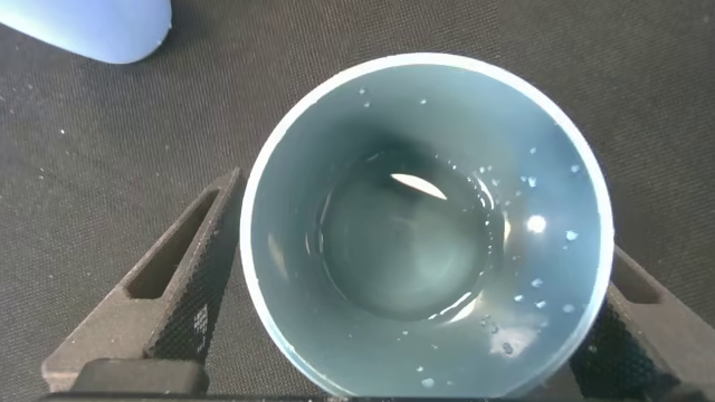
Operator: What is the true 3D distance from point <657, 49> to point <49, 172>, in centimeters? Answer in JSON.
Robot: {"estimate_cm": 31.1}
Operator: What is the true 3D distance from point <236, 128> to point <559, 41>, in centimeters? Answer in JSON.
Robot: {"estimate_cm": 16.5}
Operator: What is the true 3D distance from point <31, 44> to point <403, 24>, in centimeters? Answer in JSON.
Robot: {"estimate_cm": 20.1}
Operator: how far away is point <236, 128> from the camera in this shot
In centimeters, please. Answer in JSON.
Robot: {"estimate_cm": 18.3}
Operator: Does the gap between the lens and point <403, 24> exceed 40 cm? Answer in JSON.
Robot: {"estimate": false}
Operator: camera to point <49, 172> distance pls
In centimeters, please. Answer in JSON.
Robot: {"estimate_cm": 18.8}
Operator: Need to know the nearer one: point <559, 41> or point <654, 315>. Answer in JSON.
Robot: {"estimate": "point <654, 315>"}
